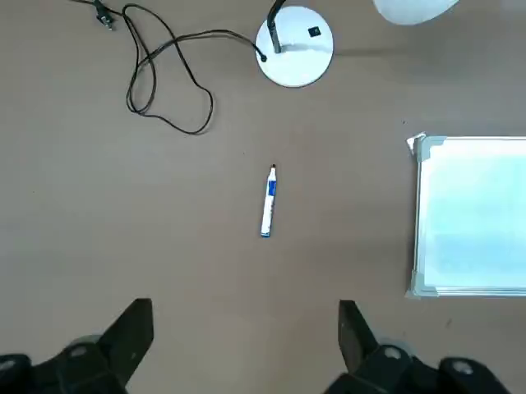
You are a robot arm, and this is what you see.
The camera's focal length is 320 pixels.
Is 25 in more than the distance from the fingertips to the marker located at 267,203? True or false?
true
